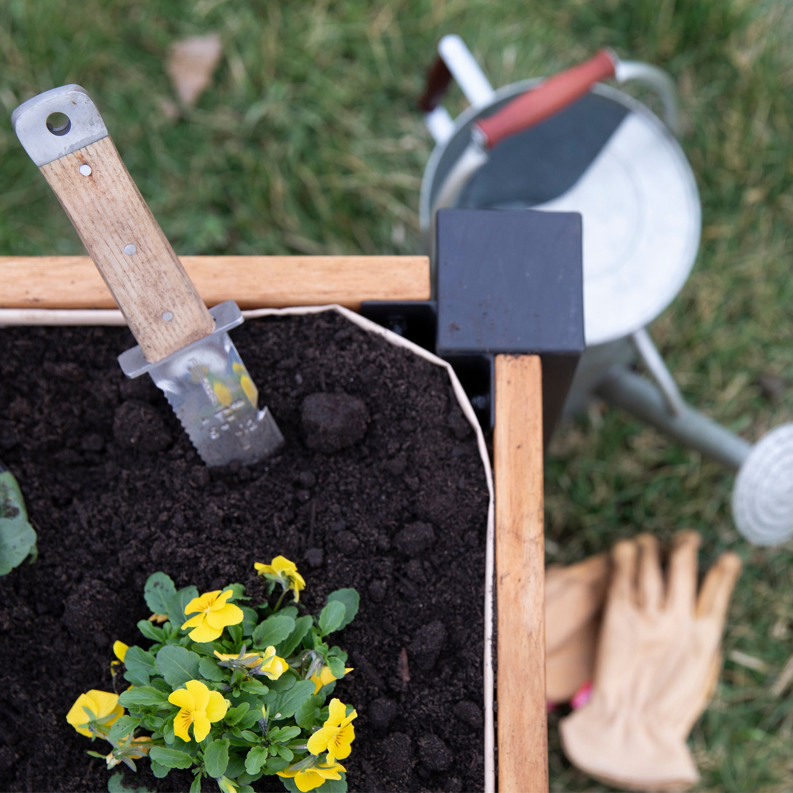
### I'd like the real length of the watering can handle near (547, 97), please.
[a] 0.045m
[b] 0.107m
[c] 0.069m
[b] 0.107m

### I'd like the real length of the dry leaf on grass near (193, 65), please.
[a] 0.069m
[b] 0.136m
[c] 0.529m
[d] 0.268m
[a] 0.069m

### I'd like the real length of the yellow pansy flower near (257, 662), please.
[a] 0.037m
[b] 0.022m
[a] 0.037m

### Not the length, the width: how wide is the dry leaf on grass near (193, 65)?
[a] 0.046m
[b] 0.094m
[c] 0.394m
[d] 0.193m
[a] 0.046m

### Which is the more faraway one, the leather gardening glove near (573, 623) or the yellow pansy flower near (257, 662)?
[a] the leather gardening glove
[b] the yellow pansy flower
[a] the leather gardening glove

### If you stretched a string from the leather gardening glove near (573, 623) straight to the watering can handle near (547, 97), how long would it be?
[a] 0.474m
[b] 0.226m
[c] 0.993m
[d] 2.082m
[a] 0.474m

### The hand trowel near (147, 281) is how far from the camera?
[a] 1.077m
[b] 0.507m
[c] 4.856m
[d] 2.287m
[b] 0.507m

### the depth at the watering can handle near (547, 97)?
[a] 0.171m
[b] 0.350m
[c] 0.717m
[c] 0.717m

